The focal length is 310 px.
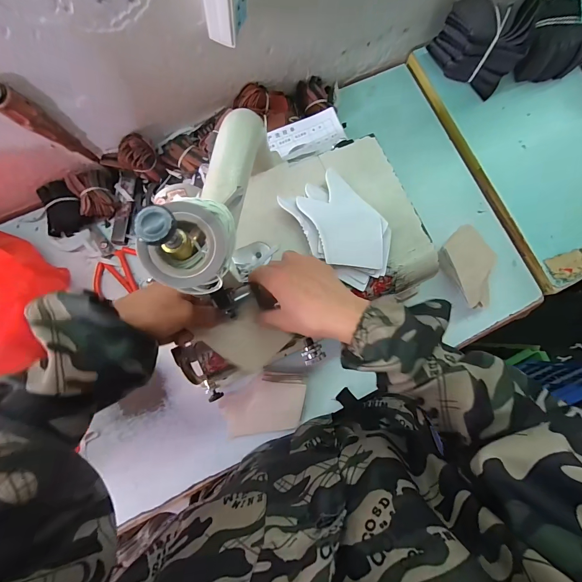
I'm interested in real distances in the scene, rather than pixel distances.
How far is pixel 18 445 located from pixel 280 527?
0.730 feet

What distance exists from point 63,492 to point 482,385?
1.200ft

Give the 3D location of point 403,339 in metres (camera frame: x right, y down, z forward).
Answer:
(0.096, 0.041, 0.264)

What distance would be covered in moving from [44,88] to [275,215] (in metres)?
0.318

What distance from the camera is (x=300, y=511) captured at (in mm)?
303

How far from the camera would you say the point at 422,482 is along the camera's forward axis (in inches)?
12.07

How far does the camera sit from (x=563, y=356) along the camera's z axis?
52.86 inches

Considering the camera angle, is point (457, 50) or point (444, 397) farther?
point (457, 50)

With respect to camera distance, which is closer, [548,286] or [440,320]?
[440,320]

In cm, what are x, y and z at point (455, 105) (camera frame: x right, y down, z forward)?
(33.8, -37.9, 61.7)

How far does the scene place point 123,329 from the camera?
279mm

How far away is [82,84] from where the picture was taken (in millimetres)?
409

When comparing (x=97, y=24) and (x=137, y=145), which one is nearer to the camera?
(x=97, y=24)

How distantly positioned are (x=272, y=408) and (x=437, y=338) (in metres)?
0.318

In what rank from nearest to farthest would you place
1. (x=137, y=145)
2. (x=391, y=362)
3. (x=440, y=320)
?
1. (x=391, y=362)
2. (x=440, y=320)
3. (x=137, y=145)

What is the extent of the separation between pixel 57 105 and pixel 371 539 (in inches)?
23.21

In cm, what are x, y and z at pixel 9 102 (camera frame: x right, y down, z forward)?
(-31.4, -21.2, 36.1)

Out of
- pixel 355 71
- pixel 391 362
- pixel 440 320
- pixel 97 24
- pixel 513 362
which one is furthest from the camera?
pixel 513 362

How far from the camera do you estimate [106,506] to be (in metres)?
0.324

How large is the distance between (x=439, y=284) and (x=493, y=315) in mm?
117

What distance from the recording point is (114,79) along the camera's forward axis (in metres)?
0.418

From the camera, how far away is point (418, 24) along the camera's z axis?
0.544 m

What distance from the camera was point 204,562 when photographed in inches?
11.37
